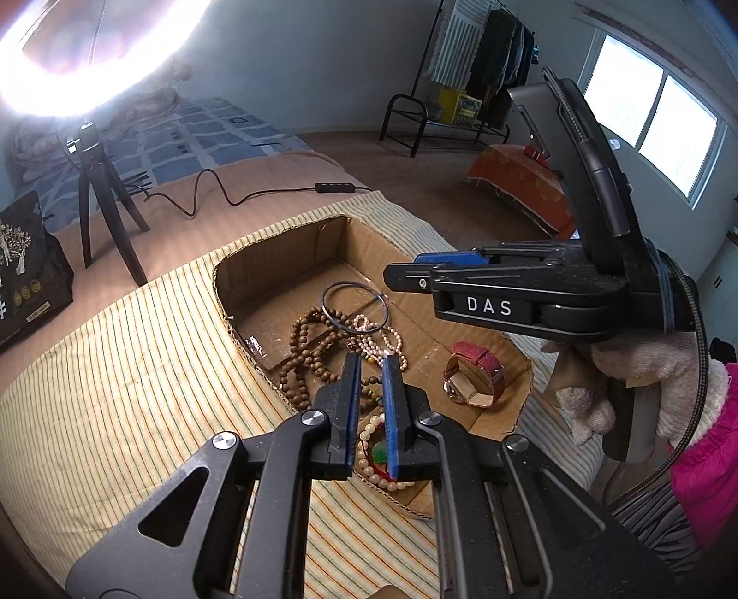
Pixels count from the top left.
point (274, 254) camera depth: 0.27 m
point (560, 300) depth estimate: 0.08 m
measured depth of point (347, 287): 0.31 m
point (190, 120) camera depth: 0.73 m
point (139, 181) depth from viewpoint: 0.42 m
